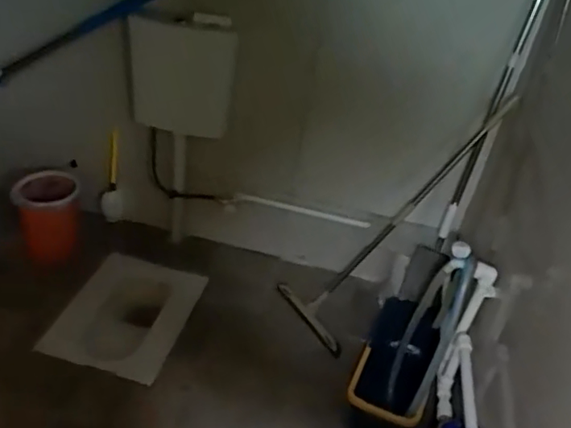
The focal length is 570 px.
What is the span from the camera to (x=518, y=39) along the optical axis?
1630mm

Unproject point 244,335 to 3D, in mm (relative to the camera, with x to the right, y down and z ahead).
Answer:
(-131, 388, 1821)

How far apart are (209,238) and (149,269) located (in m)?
0.25

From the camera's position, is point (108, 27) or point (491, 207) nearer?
point (108, 27)

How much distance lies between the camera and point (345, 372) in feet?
5.71

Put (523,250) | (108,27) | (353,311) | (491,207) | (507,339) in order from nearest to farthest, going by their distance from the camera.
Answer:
(507,339) → (108,27) → (523,250) → (491,207) → (353,311)

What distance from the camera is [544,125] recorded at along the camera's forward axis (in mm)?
1696

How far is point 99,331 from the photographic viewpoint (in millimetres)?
1772

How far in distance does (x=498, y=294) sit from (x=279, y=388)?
0.66m

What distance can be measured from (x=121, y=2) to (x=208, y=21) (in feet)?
0.82

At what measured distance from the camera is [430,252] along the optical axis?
1.84 meters

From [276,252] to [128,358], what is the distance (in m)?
0.70

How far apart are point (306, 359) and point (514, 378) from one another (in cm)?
62.1

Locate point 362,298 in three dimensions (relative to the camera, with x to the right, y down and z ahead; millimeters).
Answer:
(274, 301, 2078)

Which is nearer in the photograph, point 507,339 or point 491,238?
point 507,339

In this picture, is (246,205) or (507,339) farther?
(246,205)

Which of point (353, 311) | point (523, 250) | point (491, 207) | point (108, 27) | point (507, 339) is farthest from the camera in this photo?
point (353, 311)

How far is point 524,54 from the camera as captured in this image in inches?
64.88

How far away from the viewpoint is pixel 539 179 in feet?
5.57

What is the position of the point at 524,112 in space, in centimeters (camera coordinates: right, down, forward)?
(68.5, -29.3, 170.8)

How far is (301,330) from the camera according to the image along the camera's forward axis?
1.87 metres

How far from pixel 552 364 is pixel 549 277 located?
270 mm

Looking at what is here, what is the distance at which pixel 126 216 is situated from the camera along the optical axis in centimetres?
213.9
